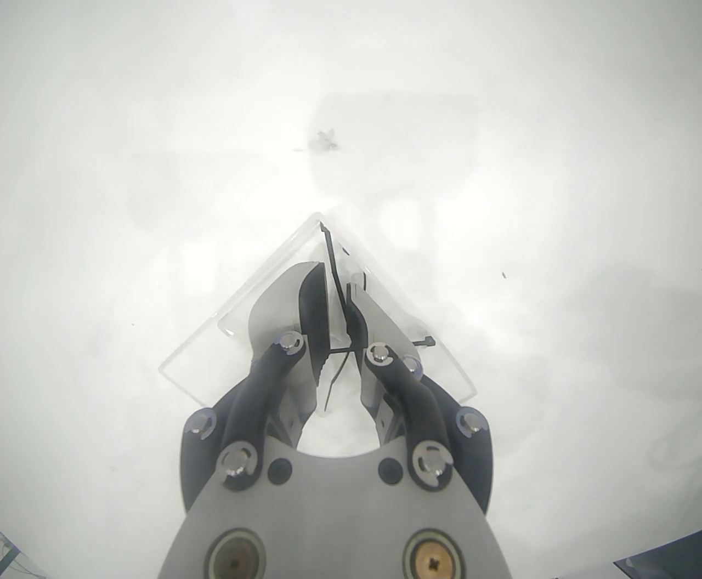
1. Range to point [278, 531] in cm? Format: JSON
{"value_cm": 4.7}
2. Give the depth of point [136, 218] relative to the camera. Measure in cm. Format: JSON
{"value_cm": 13.2}
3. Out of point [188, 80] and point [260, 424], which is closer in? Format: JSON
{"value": "point [260, 424]"}
